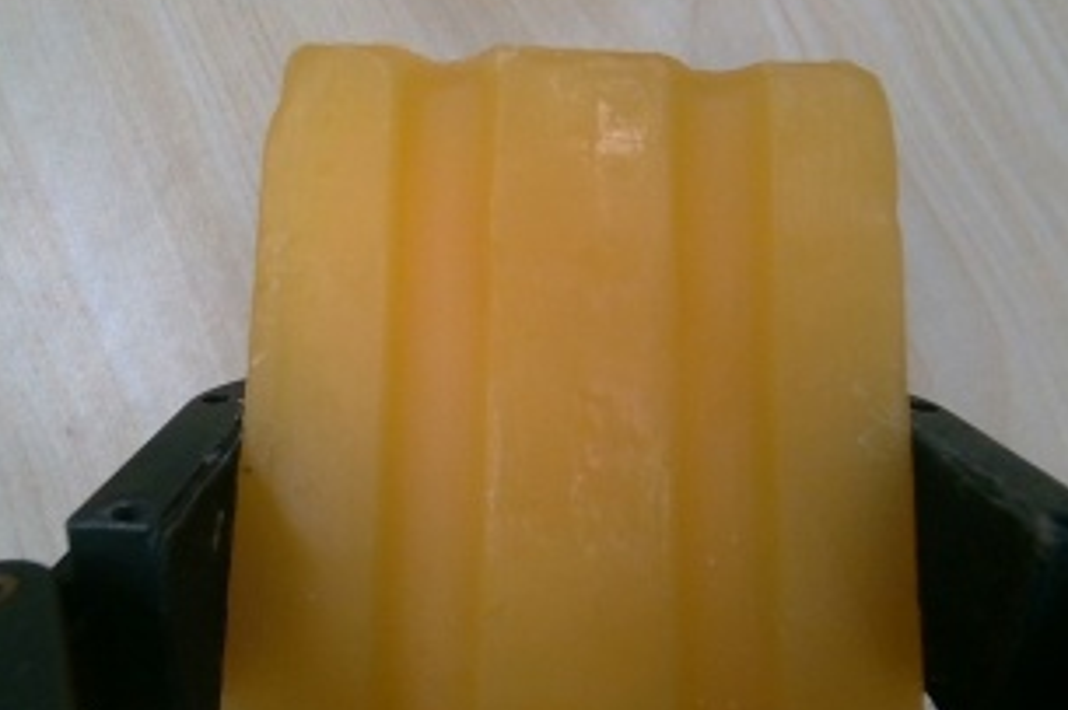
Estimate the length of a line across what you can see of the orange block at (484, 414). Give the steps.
True size ≈ 6.6 cm
Edges: (246, 414), (908, 414)
Size in the image = 908 - 246 = 662 px
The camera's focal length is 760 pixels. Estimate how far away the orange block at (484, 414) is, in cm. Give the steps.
Distance from the camera = focal length * true size / size in the image = 760 * 6.6 / 662 = 7.6 cm
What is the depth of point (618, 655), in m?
0.072
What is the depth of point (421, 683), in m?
0.073
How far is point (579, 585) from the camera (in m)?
0.073
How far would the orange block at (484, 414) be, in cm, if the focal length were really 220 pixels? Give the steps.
Distance from the camera = focal length * true size / size in the image = 220 * 6.6 / 662 = 2.2 cm
